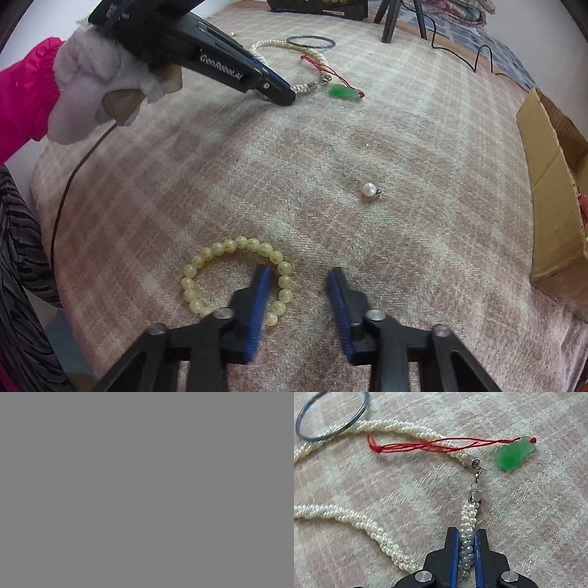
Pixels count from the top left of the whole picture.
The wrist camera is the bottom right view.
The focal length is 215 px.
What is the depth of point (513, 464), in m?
0.140
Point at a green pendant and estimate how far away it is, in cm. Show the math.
Position in the image: (515, 455)
Edge pixels: (511, 443), (520, 464)
Size in the image = √((520 − 511)² + (464 − 443)²) = 23 px
Real size ≈ 1.6 cm
Depth = focal length × real size / size in the image = 215 × 1.6 / 23 = 15.0 cm
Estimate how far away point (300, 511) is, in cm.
11.4
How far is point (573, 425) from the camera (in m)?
0.161
